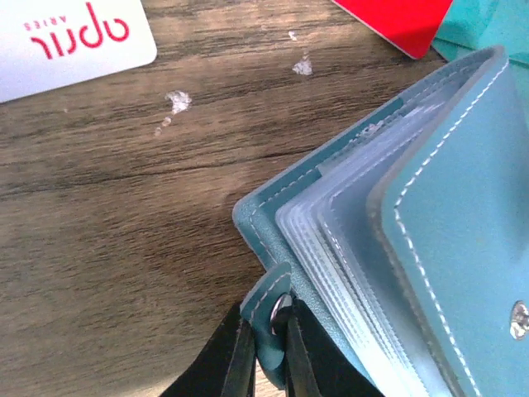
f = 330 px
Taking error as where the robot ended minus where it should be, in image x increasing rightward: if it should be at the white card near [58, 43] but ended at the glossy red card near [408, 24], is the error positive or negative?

positive

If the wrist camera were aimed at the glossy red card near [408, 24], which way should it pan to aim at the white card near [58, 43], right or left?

left

